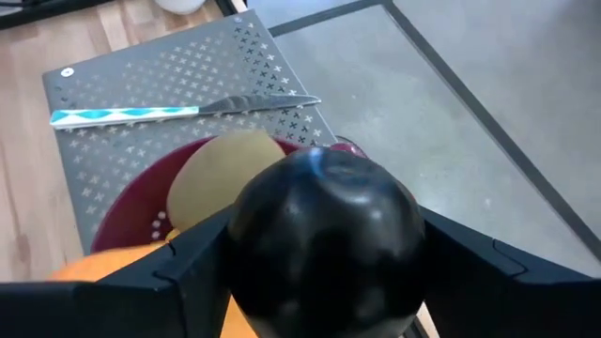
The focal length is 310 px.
Q1. Of the two, the spot at column 577, row 35 and the olive-green fruit near column 221, row 174, which one is farther back?
A1. The spot at column 577, row 35 is deeper.

Q2. Tell me if the purple colander bowl near column 123, row 201 is nearer to the camera than 10 in. Yes or no?
A2. yes

Q3. Tell which is farther away: the spot at column 583, row 253 or the blue-and-white handle near column 179, row 112.
A3. I think the spot at column 583, row 253.

Q4. Depth check: which is nearer the camera, the dark purple ball near column 324, row 238 or the spot at column 258, row 164?
A4. That's the dark purple ball near column 324, row 238.

Q5. Does the spot at column 288, row 160 fall at a range of less than 1 in from the camera? Yes or no?
A5. no

Q6. From the camera's point of view, which is nearer: the spot at column 23, row 179 or the spot at column 573, row 108?
A6. It looks like the spot at column 23, row 179 is nearer.

Q7. The spot at column 397, row 122 — depth, in inches?
A7. About 57.3 in.

